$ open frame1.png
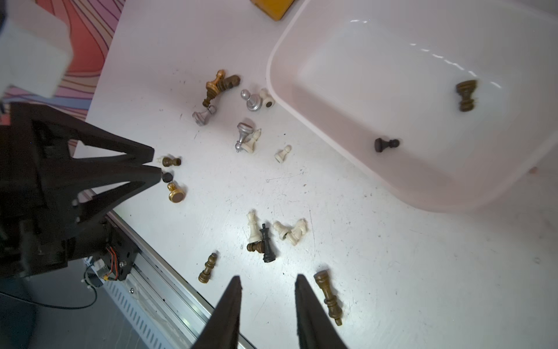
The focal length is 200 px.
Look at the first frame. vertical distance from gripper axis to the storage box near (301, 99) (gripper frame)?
Up: 5 cm.
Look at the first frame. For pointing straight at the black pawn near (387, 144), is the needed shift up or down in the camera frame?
Up.
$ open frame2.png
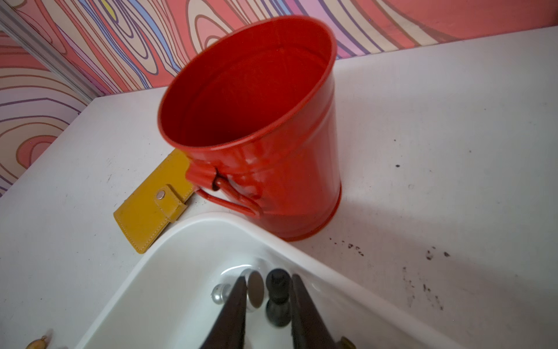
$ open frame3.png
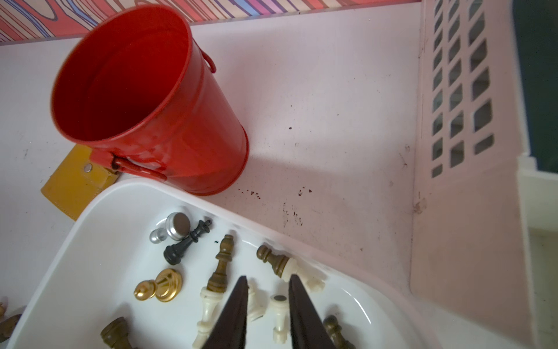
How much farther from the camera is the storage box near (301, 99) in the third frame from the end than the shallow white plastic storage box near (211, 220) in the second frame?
16 cm.
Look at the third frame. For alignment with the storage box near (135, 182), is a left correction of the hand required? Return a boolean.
True
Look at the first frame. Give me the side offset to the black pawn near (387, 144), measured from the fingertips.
Right: 14 cm.
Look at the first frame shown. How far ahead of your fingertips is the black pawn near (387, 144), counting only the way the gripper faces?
16 cm.
